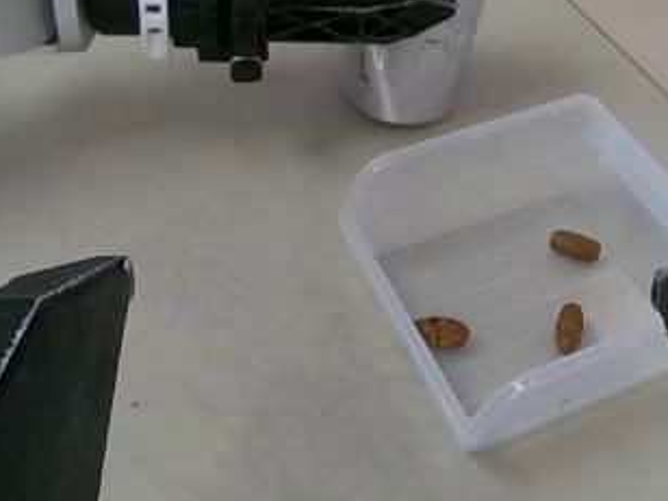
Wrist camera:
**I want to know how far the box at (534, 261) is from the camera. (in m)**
0.326 metres.

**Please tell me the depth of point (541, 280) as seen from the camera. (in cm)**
31.9 centimetres.

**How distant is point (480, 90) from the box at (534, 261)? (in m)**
0.105 metres.

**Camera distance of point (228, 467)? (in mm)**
273 millimetres.

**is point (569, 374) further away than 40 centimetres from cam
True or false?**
False.

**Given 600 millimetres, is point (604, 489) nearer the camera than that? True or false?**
True.

